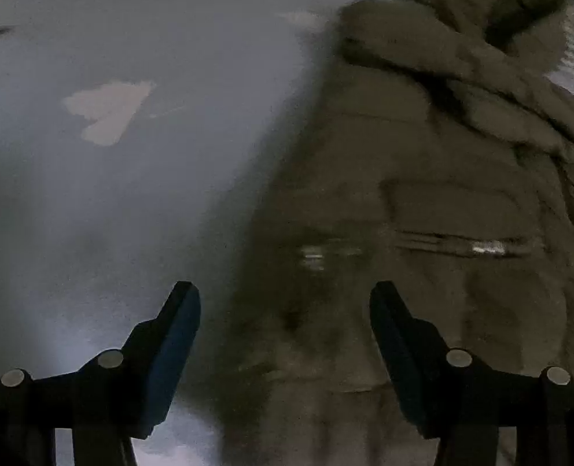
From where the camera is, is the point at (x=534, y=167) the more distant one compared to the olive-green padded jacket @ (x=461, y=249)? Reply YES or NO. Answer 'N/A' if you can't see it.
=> YES
